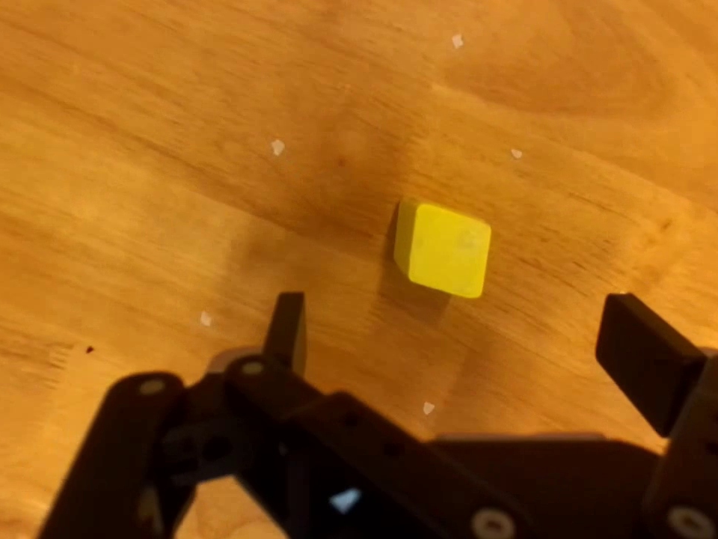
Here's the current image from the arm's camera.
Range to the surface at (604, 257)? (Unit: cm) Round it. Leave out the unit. 25
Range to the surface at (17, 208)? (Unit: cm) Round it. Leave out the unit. 22
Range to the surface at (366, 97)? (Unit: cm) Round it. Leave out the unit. 23
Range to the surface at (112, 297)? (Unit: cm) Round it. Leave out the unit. 23
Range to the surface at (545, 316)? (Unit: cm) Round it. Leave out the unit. 25
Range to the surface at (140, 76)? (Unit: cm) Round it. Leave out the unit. 22
